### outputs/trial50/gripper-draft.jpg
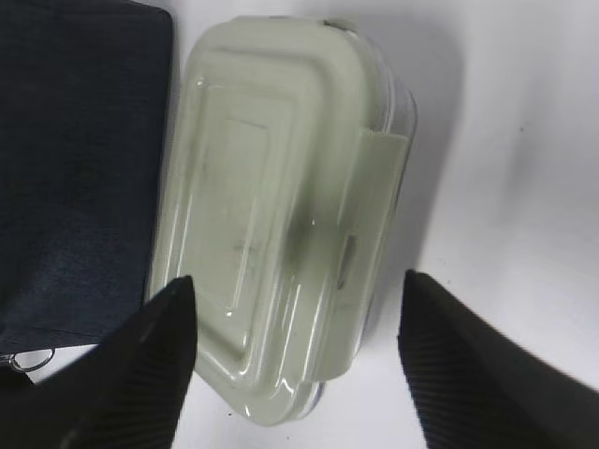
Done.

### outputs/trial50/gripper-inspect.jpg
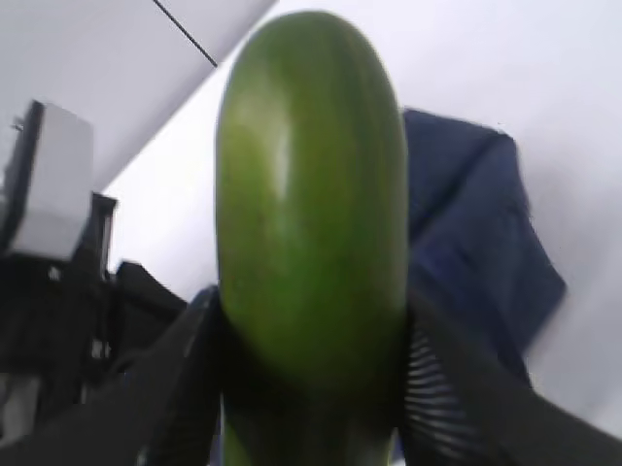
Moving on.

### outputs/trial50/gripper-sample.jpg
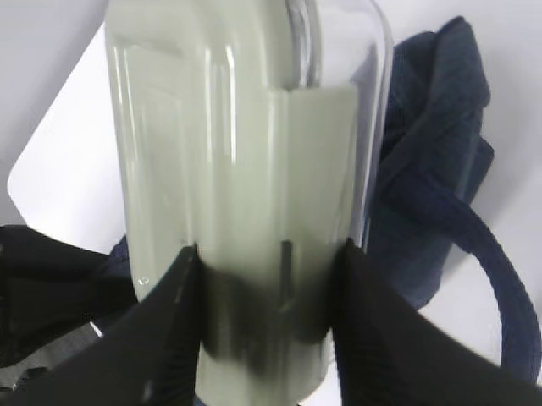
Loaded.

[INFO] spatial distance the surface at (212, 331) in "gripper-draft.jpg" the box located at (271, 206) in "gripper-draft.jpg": 65 millimetres
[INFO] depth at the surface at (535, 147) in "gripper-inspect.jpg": 414 millimetres
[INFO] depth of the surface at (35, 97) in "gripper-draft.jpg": 250 millimetres
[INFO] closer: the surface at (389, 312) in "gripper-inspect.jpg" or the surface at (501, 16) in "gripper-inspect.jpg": The surface at (389, 312) in "gripper-inspect.jpg"
